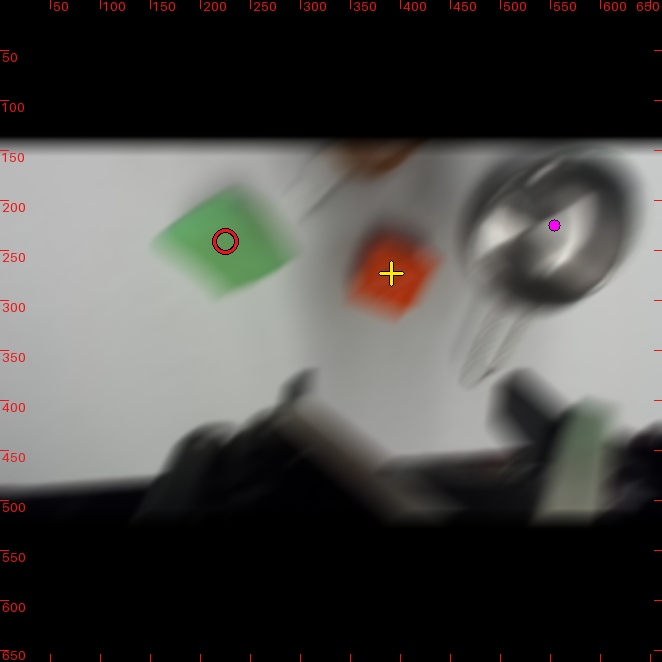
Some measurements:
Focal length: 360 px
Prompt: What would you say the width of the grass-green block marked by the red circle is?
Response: 8.1cm

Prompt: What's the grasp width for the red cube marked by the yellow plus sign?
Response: 6.1cm

